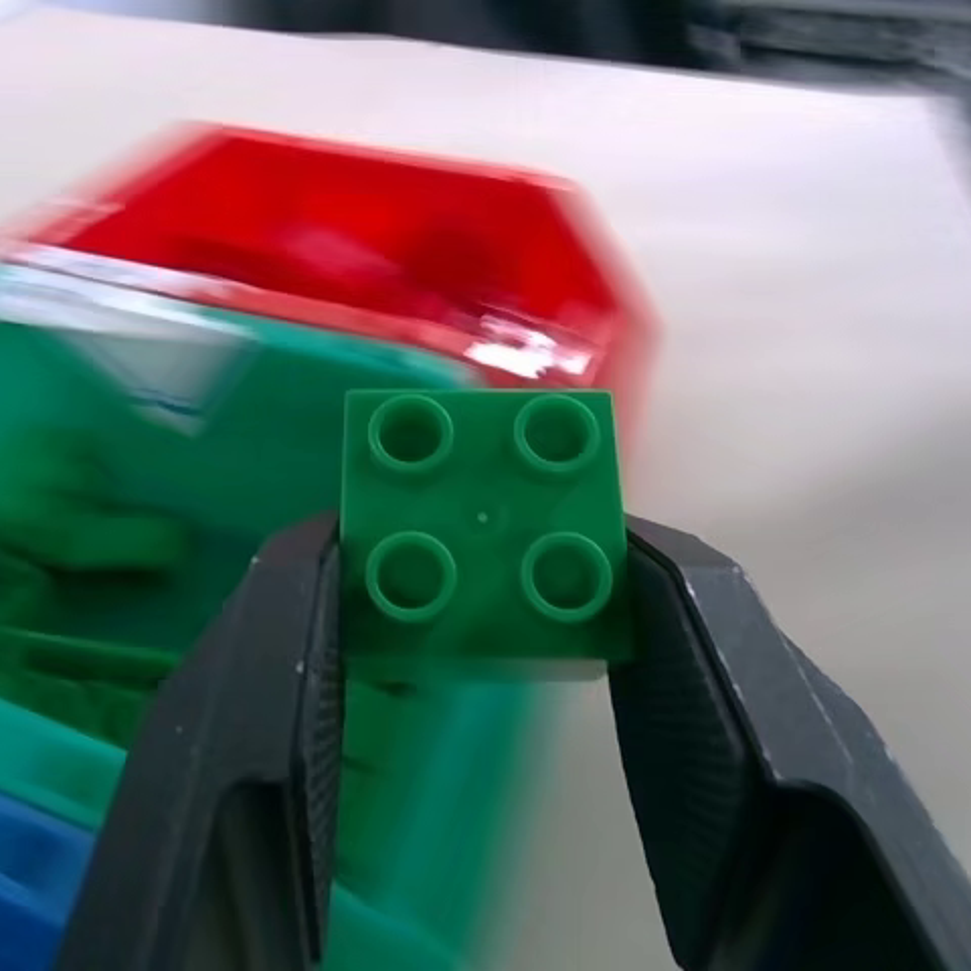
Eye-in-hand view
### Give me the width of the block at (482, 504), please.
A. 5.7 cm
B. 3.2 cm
B. 3.2 cm

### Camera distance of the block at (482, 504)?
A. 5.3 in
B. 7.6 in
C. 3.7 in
C. 3.7 in

